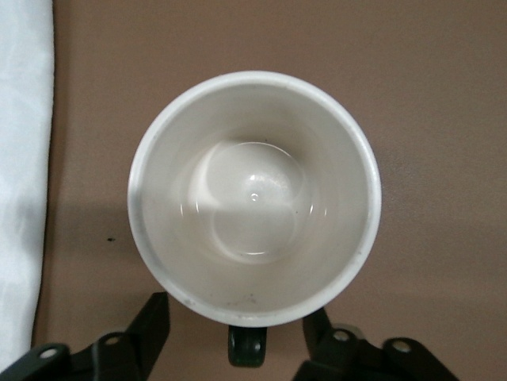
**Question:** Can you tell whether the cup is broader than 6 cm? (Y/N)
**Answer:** Y

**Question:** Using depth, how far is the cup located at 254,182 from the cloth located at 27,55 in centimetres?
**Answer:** 18

